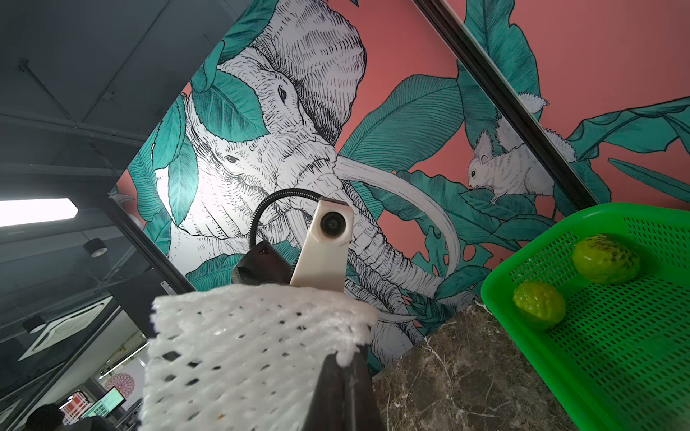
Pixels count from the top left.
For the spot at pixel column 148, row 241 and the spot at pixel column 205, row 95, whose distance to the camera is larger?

the spot at pixel column 148, row 241

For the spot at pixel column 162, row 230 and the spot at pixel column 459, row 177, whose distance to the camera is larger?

the spot at pixel column 162, row 230

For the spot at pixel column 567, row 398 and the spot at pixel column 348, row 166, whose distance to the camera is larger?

the spot at pixel column 348, row 166

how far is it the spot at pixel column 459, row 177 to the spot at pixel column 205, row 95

70.3 centimetres

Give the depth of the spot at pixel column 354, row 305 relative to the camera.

11.1 centimetres

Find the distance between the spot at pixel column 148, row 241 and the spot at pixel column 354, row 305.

86.9 centimetres

